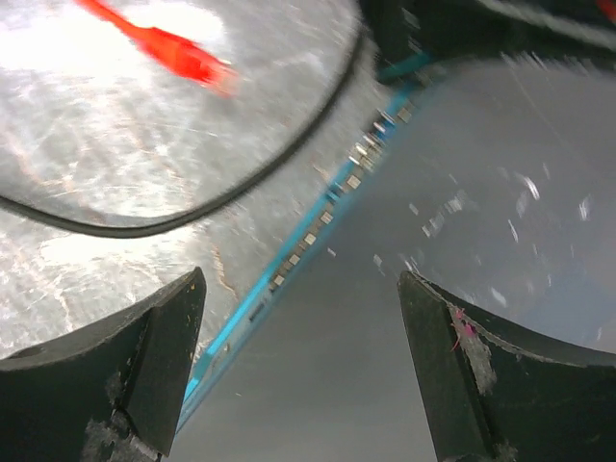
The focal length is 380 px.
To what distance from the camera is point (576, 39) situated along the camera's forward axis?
102 mm

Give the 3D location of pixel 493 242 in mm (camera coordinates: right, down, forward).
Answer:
(100, 5, 200)

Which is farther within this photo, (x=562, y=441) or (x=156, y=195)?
(x=156, y=195)

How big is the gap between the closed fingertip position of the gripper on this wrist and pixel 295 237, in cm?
8.1

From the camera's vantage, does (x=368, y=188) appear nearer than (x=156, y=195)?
Yes

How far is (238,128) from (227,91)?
0.02 m

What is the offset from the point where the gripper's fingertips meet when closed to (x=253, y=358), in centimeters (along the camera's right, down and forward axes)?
(-2.5, 4.5, 4.7)

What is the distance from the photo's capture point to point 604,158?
7.75 inches

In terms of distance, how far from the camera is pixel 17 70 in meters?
0.19

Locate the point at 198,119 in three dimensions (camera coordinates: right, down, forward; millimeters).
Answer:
(-58, -61, 204)

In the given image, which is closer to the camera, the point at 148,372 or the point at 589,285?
the point at 148,372

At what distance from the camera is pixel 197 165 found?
21.0cm

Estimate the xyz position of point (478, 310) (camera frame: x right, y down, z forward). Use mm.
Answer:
(48, 22, 105)

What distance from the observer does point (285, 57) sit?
203 mm

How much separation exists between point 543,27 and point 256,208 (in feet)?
0.51

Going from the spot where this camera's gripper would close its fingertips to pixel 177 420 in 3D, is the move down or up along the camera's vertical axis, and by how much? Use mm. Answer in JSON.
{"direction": "down", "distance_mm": 41}

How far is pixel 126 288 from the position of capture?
221 mm

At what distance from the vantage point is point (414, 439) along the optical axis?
225 mm

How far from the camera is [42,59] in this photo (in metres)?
0.19

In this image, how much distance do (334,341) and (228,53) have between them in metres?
0.16

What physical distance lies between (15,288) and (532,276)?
0.29 m

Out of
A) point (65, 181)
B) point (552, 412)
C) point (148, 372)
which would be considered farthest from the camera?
point (65, 181)

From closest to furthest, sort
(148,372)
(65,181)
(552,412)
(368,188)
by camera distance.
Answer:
(552,412)
(148,372)
(368,188)
(65,181)

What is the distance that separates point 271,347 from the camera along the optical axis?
19.6 centimetres

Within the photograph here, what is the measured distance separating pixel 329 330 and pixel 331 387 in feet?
0.12

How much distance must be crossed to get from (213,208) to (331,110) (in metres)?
0.09

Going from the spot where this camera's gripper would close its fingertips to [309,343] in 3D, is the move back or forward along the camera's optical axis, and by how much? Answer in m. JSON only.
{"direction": "forward", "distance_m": 0.049}
